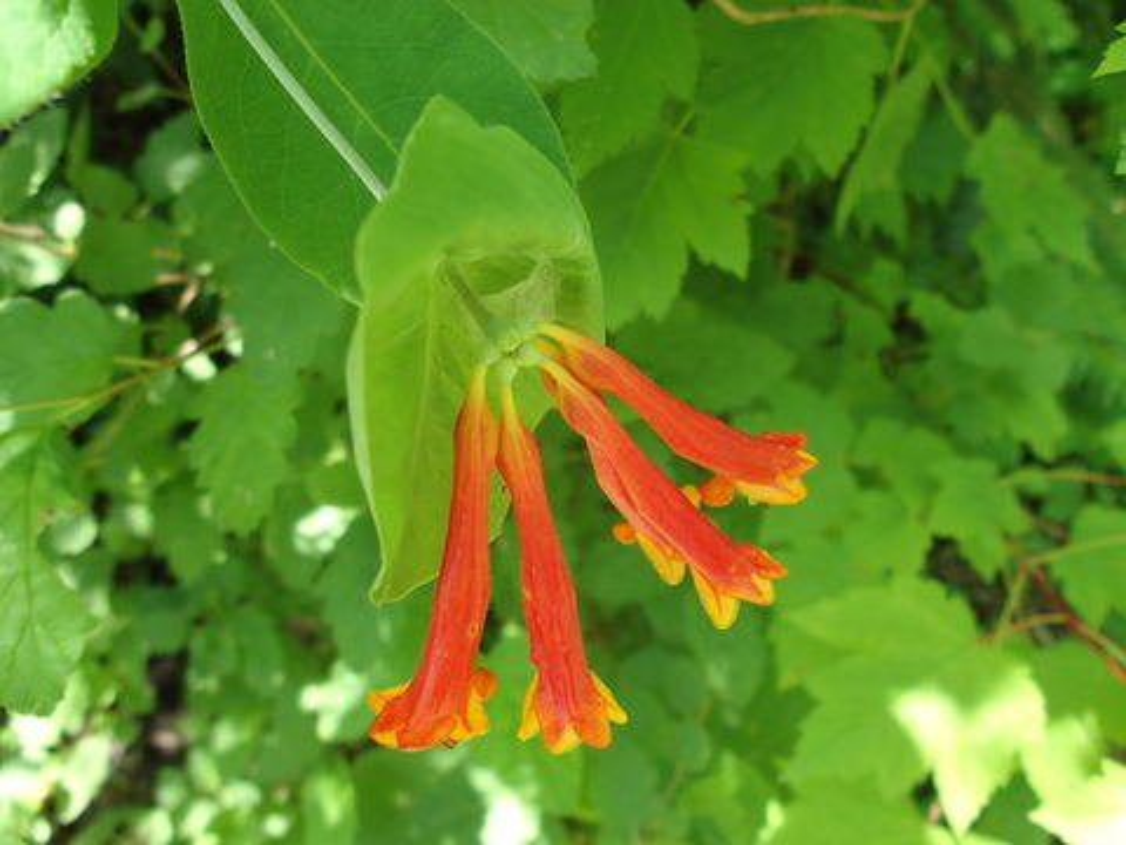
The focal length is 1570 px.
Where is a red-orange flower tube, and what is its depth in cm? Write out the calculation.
Pixel: (453, 606)
Edges: (425, 747), (482, 367)
Span in the image = sqrt((482 - 425)^2 + (747 - 367)^2) = 384 px
Real span: about 3.4 cm
Depth = focal length * real span / span in the image = 1570 * 3.4 / 384 = 13.9 cm
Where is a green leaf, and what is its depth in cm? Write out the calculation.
Pixel: (430, 320)
Edges: (378, 597), (505, 132)
Span in the image = sqrt((505 - 378)^2 + (597 - 132)^2) = 482 px
Real span: about 4.2 cm
Depth = focal length * real span / span in the image = 1570 * 4.2 / 482 = 13.7 cm
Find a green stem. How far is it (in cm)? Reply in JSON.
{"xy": [470, 301], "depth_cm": 13.9}
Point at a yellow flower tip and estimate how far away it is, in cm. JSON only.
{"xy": [573, 728], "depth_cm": 13.8}
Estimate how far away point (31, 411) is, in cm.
20.3
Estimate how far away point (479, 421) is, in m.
0.142
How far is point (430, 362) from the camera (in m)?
0.142
